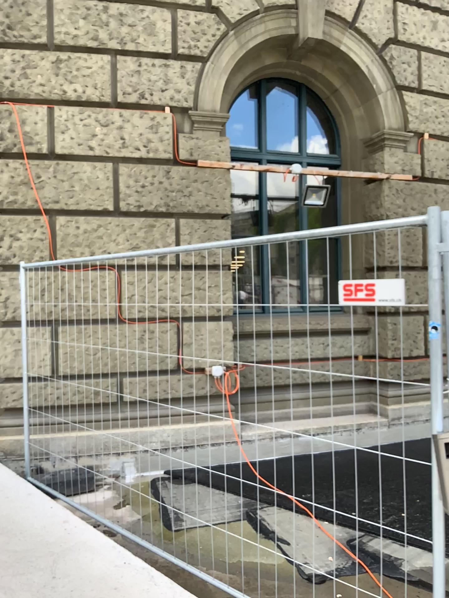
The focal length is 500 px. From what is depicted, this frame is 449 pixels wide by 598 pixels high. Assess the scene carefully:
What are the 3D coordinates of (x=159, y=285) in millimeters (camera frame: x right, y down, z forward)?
(-627, -116, 4734)

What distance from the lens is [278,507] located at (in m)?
3.88

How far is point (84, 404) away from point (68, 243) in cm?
151

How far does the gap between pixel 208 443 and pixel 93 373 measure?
4.19 ft

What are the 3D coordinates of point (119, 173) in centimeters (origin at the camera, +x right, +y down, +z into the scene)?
(-101, -118, 475)

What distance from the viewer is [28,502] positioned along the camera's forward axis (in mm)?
3506

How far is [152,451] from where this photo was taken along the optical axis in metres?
4.75

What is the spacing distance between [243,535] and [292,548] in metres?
0.37

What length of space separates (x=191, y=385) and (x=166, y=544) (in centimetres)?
171

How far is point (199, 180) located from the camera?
4891 mm

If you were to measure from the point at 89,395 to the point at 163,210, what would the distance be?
1.89 metres

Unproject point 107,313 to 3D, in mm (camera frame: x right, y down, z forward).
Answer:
(-1097, 147, 4668)

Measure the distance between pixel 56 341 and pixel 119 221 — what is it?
1253mm

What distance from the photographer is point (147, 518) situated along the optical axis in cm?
377

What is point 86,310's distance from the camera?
465cm

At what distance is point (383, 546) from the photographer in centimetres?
307

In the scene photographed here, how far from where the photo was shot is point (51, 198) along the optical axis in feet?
15.2

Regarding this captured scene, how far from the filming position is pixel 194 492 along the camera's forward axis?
4129 millimetres
